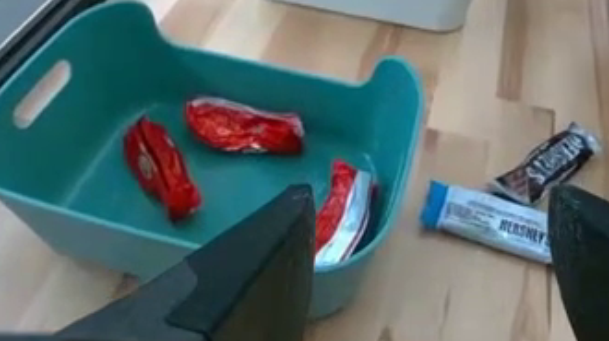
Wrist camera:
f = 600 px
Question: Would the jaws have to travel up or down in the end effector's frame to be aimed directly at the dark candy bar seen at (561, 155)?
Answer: down

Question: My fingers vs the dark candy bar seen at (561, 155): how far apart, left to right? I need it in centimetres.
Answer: right 10.6

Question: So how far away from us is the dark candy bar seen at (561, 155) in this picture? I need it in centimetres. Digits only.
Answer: 38.6

